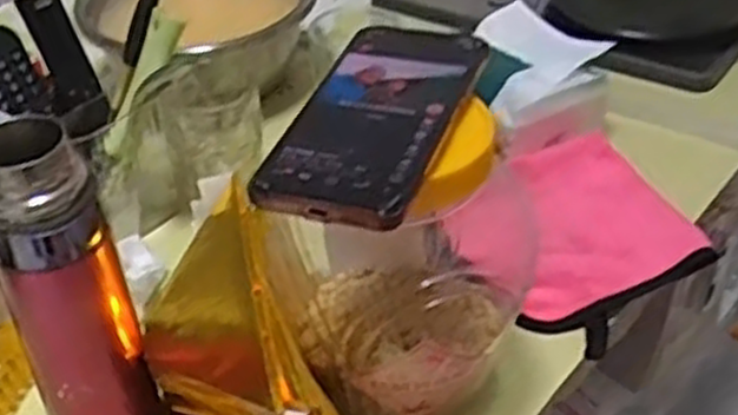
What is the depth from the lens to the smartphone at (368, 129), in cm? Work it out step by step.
Edges: (251, 201), (487, 45)
Real size across the view ≈ 14.1 cm
Size in the image = √((487 − 251)² + (201 − 45)²) = 283 px
Focal length ≈ 940 px
Depth = focal length × real size / size in the image = 940 × 14.1 / 283 = 46.8 cm
